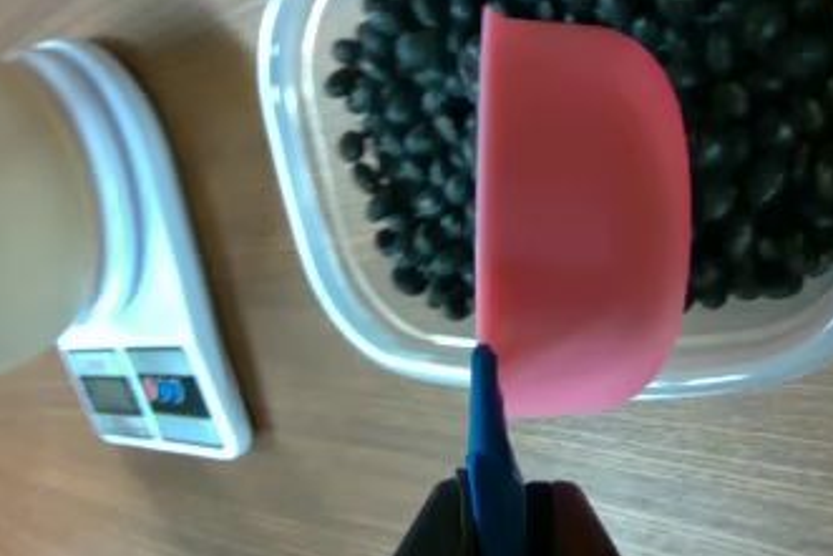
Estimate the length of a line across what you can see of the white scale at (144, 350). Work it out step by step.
Actual span: about 21.7 cm
Edges: (53, 40), (173, 451)
Span in the image = sqrt((173 - 53)^2 + (451 - 40)^2) = 428 px
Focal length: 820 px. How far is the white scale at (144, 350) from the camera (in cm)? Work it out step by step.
Distance from the camera = focal length * actual span / span in the image = 820 * 21.7 / 428 = 41.6 cm
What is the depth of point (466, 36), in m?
0.198
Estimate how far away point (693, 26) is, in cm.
17.0
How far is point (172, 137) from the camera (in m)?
0.393
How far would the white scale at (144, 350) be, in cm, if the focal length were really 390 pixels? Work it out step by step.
Distance from the camera = focal length * actual span / span in the image = 390 * 21.7 / 428 = 19.8 cm
